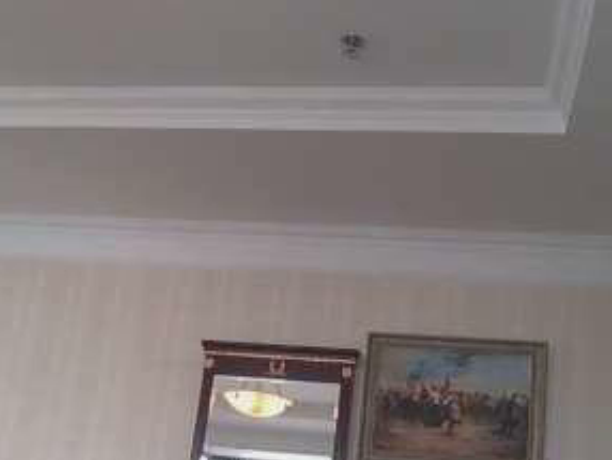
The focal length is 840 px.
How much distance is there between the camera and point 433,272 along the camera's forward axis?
3.756m

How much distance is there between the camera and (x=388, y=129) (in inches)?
118.34

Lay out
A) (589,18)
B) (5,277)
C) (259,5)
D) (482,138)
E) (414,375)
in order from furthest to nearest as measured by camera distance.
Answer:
(5,277), (414,375), (482,138), (259,5), (589,18)

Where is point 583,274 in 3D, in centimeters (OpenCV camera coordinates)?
(120.2, 19.7, 363.2)

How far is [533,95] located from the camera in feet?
9.508

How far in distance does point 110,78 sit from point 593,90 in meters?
1.663

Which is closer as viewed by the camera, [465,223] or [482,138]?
[482,138]

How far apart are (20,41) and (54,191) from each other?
1012 mm

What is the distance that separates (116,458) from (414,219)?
1695 mm

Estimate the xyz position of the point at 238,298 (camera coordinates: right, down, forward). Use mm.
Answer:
(-307, 320, 3868)

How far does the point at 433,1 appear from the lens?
2.550 m

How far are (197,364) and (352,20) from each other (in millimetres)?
1784

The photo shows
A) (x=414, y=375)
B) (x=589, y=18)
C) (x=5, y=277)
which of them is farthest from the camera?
(x=5, y=277)

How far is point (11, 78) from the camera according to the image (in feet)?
10.504

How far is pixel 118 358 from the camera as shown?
3857 mm

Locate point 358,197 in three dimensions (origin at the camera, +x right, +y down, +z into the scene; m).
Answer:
(0.222, -0.127, 3.574)

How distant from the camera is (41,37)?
294.0 cm

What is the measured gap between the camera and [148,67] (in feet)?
9.960

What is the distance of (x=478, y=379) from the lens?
3.528 metres

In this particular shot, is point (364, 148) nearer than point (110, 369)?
Yes

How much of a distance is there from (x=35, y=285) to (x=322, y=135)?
1.776m

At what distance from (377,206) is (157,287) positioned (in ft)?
3.682

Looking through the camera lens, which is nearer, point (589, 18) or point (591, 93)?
point (589, 18)
